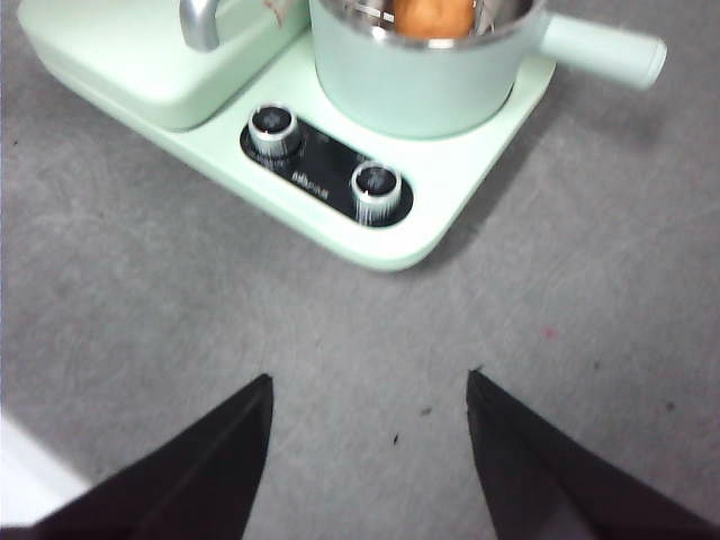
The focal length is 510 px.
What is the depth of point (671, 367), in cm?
35.3
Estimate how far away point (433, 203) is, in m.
0.341
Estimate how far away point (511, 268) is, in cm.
38.3
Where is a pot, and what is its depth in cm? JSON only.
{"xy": [403, 87], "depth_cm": 32.1}
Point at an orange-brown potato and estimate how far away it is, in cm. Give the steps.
Position in the image: (425, 19)
Edges: (395, 19), (473, 19)
Apparent span = 473 − 395 = 78 px
True span ≈ 5.1 cm
Depth = focal length × true span / apparent span = 510 × 5.1 / 78 = 33.3 cm
